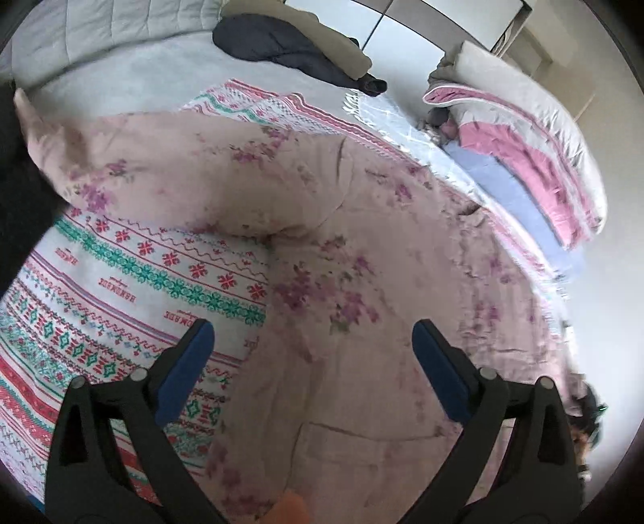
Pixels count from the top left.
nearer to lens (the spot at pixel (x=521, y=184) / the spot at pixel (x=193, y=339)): spot at pixel (x=193, y=339)
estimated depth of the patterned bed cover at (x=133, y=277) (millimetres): 156
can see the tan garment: yes
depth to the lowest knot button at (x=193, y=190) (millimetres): not in frame
